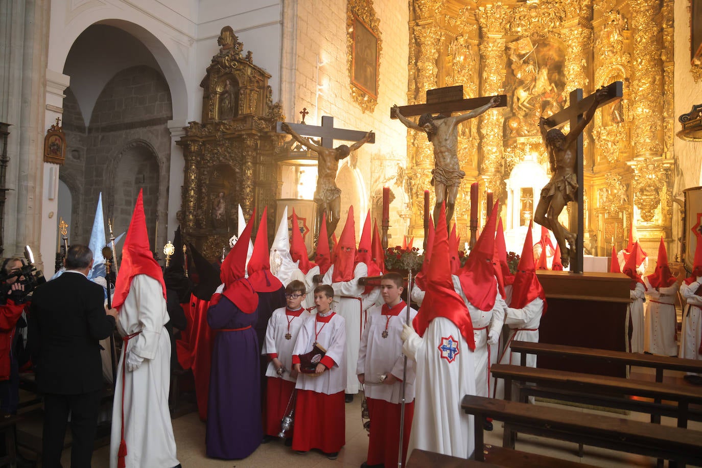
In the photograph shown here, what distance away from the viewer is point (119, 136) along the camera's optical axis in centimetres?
1320

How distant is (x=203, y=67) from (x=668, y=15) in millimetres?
11862

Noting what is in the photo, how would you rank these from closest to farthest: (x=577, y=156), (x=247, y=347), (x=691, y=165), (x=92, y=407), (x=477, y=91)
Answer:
(x=92, y=407)
(x=247, y=347)
(x=577, y=156)
(x=691, y=165)
(x=477, y=91)

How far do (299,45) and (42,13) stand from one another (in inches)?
194

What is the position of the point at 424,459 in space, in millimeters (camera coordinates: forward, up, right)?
(2555, -1186, 389)

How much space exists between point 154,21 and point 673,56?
12.7 m

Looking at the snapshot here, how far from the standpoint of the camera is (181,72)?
1148 centimetres

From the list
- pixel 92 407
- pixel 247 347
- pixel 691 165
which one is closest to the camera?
pixel 92 407

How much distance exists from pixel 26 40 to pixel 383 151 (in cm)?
973

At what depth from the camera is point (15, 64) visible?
25.8 feet

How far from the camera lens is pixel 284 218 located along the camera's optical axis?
5.60m

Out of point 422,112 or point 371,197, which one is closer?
point 422,112

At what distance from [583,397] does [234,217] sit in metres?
8.39

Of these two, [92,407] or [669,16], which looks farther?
[669,16]

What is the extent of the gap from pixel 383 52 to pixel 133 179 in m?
8.41

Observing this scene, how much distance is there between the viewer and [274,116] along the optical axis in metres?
10.5

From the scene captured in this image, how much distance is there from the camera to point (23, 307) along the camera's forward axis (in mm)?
4398

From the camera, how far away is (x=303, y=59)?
11.1 metres

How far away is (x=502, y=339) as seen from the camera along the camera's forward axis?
18.9ft

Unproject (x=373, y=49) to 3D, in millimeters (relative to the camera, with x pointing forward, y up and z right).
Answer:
(14500, 5523, 665)

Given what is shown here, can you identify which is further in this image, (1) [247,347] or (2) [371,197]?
(2) [371,197]

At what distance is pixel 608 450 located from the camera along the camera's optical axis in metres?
4.52

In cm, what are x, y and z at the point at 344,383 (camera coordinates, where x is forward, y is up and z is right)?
(421, -130, -6)
